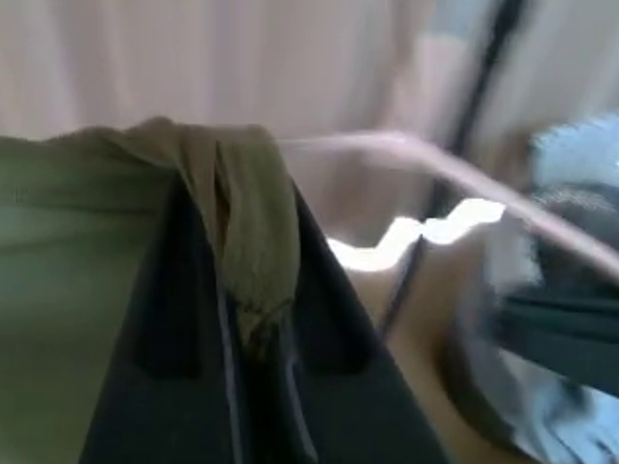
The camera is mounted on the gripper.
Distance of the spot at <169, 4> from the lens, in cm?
74.9 cm

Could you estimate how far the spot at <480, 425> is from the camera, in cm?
116.9 cm

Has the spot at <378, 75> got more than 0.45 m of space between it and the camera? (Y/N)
Y

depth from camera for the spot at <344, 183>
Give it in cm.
118.4 cm

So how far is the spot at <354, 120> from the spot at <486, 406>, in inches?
19.6 in

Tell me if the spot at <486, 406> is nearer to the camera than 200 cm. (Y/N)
Y

